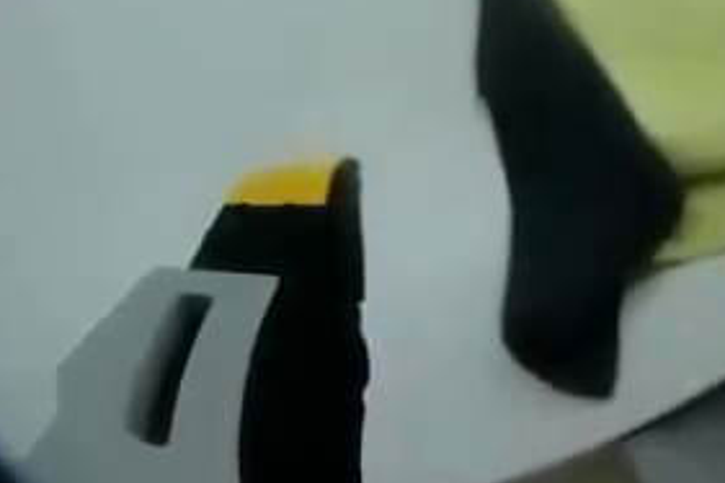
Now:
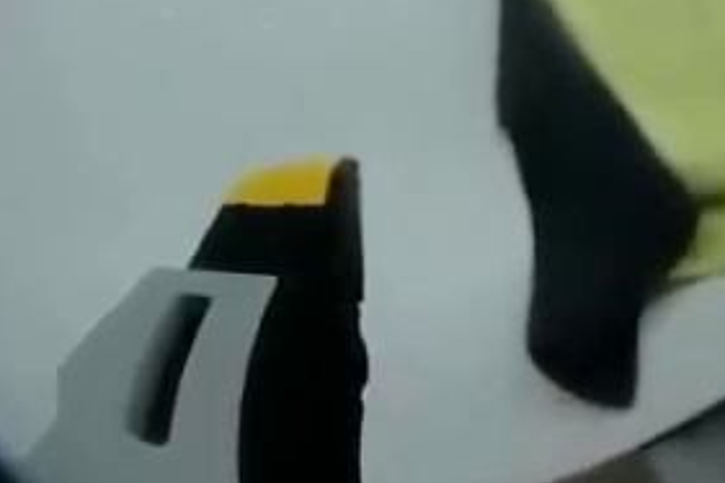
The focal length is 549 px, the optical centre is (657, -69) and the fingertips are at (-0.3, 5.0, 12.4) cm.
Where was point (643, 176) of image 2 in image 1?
[627, 152]
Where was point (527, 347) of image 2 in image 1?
[502, 333]
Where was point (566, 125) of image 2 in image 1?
[549, 96]
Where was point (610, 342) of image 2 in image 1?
[590, 329]
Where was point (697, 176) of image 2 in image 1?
[683, 153]
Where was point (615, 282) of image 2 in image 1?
[596, 265]
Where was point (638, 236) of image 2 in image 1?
[621, 216]
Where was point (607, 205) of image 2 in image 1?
[589, 182]
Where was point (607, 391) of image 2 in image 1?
[585, 380]
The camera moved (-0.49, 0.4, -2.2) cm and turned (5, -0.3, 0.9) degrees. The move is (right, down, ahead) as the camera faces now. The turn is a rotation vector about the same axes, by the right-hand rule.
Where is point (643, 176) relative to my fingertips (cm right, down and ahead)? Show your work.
Same point in image 1: (627, 152)
Lens distortion: too large to triangulate
Depth ≈ 27.4 cm
Right of the camera ≈ -0.8 cm
Down from the camera ≈ 13.2 cm
Offset = (right, down, depth) - fingertips = (-0.8, 13.2, 27.4) - (-0.3, 5.0, 12.4) = (-0.5, 8.2, 15.0) cm
Between the fingers? no
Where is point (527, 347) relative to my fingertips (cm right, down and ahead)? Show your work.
Same point in image 1: (502, 333)
Lens distortion: noticeable, but triangulation still works here
Without the rotation = (502, 333) rotated by (-5, 0.3, -0.9) degrees = (501, 414)
Shift in y = 414 - 347 = 67 px
Pixels from centre = 414 - (-69) = 483 px
Depth = (focal length * move down - pixels from centre * move ahead) / shift = (549 * 0.4 - 483 * (-2.2)) / 67 = (219.6 - (-1062.6)) / 67 = 1282.2 / 67 = 19.1 cm
Right of the camera ≈ -5.9 cm
Down from the camera ≈ 18.9 cm
Offset = (right, down, depth) - fingertips = (-5.9, 18.9, 19.1) - (-0.3, 5.0, 12.4) = (-5.6, 13.9, 6.7) cm
Between the fingers? no
